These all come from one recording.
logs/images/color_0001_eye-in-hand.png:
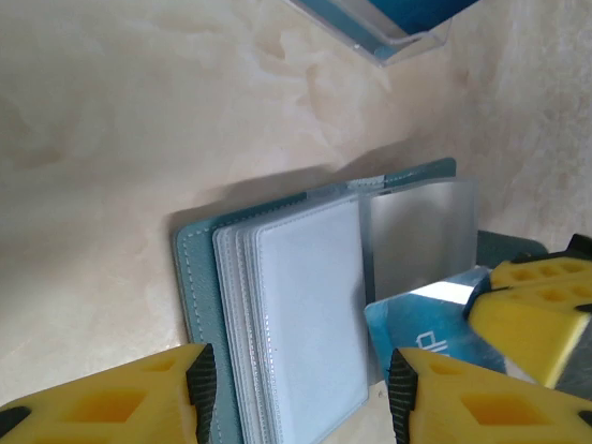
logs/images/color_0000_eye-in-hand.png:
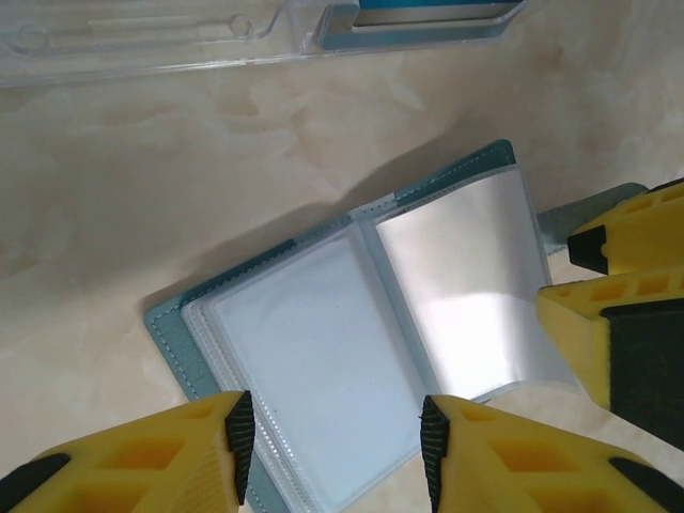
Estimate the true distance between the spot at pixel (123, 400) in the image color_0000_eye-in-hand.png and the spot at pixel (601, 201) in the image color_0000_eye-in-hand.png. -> ~21.6 cm.
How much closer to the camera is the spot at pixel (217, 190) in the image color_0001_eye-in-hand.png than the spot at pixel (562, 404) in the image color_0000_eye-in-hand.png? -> 7.9 cm.
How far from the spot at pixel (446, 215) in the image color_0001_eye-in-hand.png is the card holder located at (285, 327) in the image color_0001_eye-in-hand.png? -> ~10.0 cm.
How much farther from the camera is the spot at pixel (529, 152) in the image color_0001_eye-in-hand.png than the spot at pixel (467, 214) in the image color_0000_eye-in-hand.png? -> 18.9 cm.
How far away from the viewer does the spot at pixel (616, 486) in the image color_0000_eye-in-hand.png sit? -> ~5.6 cm.
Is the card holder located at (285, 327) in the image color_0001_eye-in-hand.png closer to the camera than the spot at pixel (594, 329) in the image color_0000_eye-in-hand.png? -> No.
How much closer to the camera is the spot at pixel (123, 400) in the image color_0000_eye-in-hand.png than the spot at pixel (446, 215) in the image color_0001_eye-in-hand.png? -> 5.9 cm.
